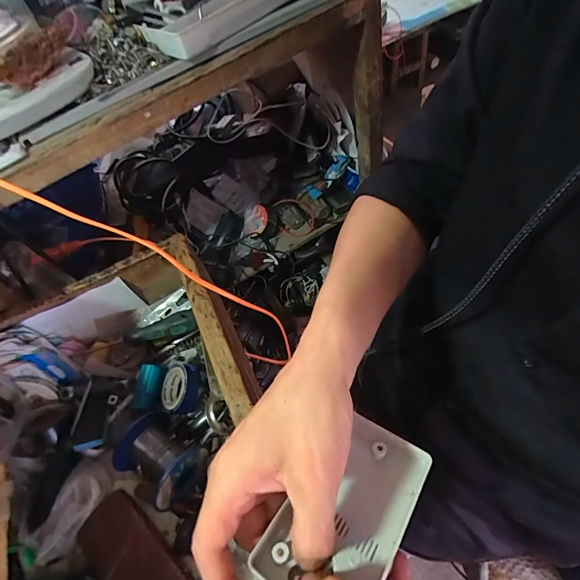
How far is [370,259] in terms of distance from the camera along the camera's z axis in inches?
11.28

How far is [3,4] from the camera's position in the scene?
17.32 inches

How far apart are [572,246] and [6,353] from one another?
51.4cm

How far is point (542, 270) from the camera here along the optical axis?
23.3cm

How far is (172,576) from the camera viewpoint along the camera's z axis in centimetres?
29.5

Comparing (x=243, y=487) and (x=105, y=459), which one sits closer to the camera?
(x=243, y=487)

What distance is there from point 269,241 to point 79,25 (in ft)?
1.514

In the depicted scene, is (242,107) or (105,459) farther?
(242,107)

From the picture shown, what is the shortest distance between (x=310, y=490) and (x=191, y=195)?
70.1 centimetres

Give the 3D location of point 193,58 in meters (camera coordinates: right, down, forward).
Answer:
(-0.112, -0.268, 0.419)

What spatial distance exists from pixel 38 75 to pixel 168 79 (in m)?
0.136

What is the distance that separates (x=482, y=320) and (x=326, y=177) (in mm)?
515

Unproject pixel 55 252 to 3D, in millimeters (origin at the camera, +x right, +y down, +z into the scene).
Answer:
(-322, -52, 497)

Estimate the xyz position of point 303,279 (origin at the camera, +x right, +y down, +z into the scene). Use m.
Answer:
(0.035, -0.026, 0.927)

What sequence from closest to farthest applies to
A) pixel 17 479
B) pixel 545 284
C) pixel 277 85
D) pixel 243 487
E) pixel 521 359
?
pixel 243 487
pixel 545 284
pixel 521 359
pixel 17 479
pixel 277 85

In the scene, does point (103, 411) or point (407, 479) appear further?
point (103, 411)

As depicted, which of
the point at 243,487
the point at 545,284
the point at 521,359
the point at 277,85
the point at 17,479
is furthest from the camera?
the point at 277,85

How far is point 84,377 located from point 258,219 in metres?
0.451

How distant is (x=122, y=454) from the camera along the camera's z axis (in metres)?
0.350

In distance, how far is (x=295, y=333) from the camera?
1065 millimetres

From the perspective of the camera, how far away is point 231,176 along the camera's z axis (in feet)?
2.617

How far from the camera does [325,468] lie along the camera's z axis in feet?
0.621

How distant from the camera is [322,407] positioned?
0.205 metres
